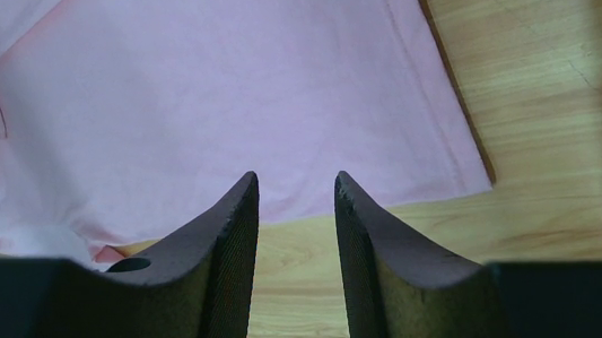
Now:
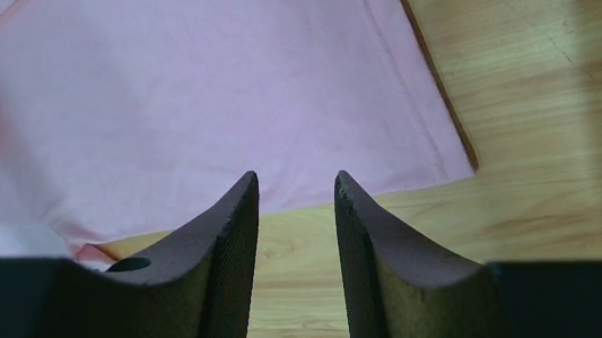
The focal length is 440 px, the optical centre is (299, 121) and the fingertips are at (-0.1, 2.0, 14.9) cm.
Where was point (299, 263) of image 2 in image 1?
[316, 271]
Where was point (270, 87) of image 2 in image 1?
[297, 99]
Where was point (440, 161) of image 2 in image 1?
[459, 174]
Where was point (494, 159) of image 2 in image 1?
[511, 174]
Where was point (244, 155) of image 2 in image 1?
[267, 164]
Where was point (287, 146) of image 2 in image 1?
[310, 156]
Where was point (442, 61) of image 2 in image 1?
[464, 79]
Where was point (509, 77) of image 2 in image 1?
[529, 96]
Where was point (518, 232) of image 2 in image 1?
[533, 245]
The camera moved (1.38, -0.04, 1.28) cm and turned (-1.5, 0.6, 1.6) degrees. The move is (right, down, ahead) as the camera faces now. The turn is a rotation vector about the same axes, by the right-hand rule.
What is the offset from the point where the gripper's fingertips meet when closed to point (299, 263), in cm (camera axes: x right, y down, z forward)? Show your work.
In image 1: (316, 271)
Lens distortion: small
Without the rotation = (316, 271) rotated by (1.5, -0.6, -1.6) degrees = (315, 258)
Shift in x = 315 - 299 = 16 px
Pixels from centre = 315 - 299 = 16 px
Depth = (focal length · move right - pixels from centre · move ahead) / shift = (440 · 1.38 - 16 · 1.28) / 16 = (607.2 - 20.48) / 16 = 586.72 / 16 = 36.7 cm
Right of the camera = (x - centre x) · depth / focal length = (299 - 299) · 36.7 / 440 = 0.0 cm
Down from the camera = (y - centre y) · depth / focal length = (263 - 121) · 36.7 / 440 = 11.8 cm
Offset = (right, down, depth) - fingertips = (0.0, 11.8, 36.7) - (-0.1, 2.0, 14.9) = (0.1, 9.8, 21.8) cm
Would the fingertips close on that exact spot? no
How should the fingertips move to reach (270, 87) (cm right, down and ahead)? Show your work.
In image 1: (297, 99)
Lens distortion: small
Without the rotation = (297, 99) rotated by (1.5, -0.6, -1.6) degrees = (292, 88)
Shift in x = 292 - 270 = 22 px
Pixels from centre = 292 - 299 = -7 px
Depth = (focal length · move right - pixels from centre · move ahead) / shift = (440 · 1.38 - (-7) · 1.28) / 22 = (607.2 - (-8.96)) / 22 = 616.16 / 22 = 28.0 cm
Right of the camera = (x - centre x) · depth / focal length = (270 - 299) · 28.0 / 440 = -1.8 cm
Down from the camera = (y - centre y) · depth / focal length = (87 - 121) · 28.0 / 440 = -2.2 cm
Offset = (right, down, depth) - fingertips = (-1.8, -2.2, 28.0) - (-0.1, 2.0, 14.9) = (-1.7, -4.2, 13.1) cm
Would the fingertips close on that exact spot? no
